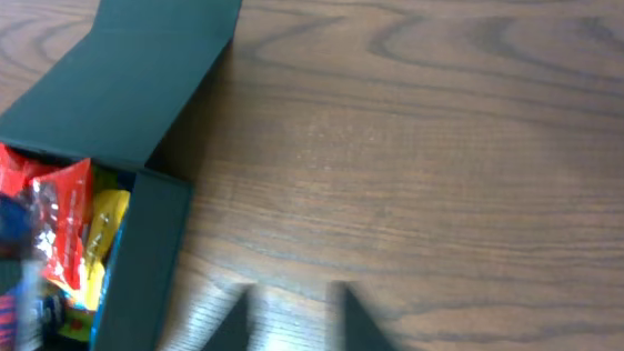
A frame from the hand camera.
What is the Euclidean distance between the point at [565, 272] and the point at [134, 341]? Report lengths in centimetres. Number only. 35.8
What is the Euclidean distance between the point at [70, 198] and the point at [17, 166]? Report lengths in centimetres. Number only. 8.7
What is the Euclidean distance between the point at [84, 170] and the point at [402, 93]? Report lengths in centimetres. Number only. 28.5
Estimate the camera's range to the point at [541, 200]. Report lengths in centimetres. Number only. 28.8
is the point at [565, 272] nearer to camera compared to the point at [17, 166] Yes
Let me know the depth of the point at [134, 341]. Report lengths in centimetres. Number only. 31.3
